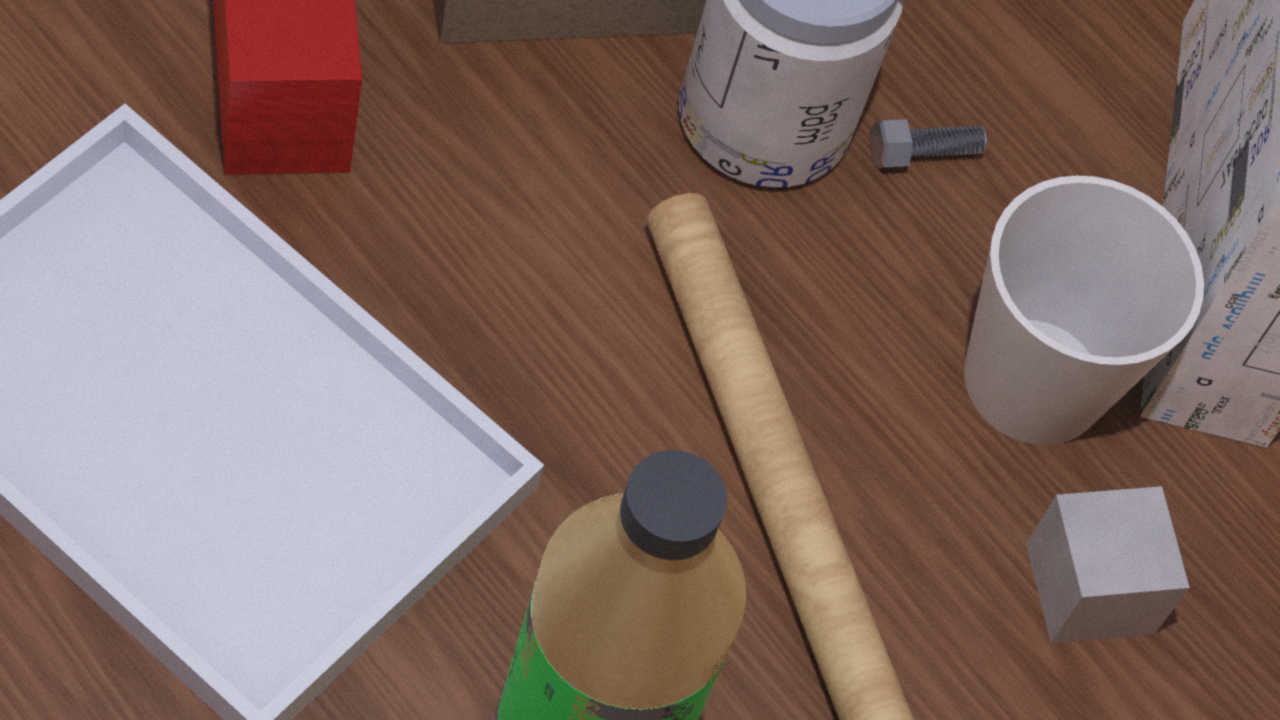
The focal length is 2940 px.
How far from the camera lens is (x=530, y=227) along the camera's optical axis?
1147mm

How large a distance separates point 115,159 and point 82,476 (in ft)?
0.449

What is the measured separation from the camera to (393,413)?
1.094m

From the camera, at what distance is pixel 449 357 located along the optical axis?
43.82 inches

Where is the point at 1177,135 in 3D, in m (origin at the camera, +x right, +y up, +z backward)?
(0.220, 0.092, -1.204)

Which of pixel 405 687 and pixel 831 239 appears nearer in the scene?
pixel 405 687

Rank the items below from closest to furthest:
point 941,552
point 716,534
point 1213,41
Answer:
point 716,534 → point 941,552 → point 1213,41

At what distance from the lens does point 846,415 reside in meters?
1.128

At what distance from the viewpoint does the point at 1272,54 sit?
3.517 feet

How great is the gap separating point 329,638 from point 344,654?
0.019m

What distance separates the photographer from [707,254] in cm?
112.4

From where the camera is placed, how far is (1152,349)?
109.9 centimetres

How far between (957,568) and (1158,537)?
0.077m

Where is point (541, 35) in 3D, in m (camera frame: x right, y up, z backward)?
(-0.040, 0.131, -1.189)

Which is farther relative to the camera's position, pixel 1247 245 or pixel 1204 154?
pixel 1204 154

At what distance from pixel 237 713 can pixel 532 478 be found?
0.464ft

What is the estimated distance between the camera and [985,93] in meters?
1.214
